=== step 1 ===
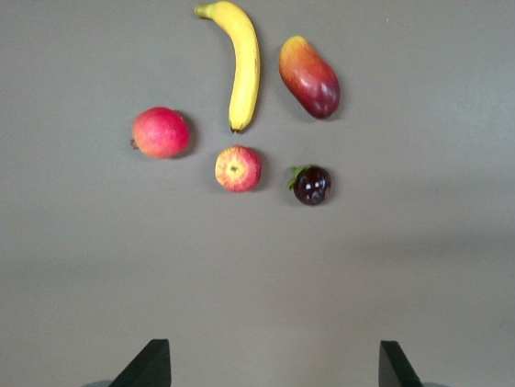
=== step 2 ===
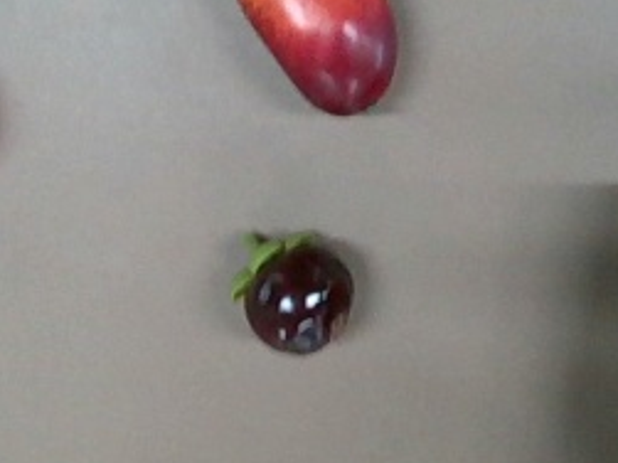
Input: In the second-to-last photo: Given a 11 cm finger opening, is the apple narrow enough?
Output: yes
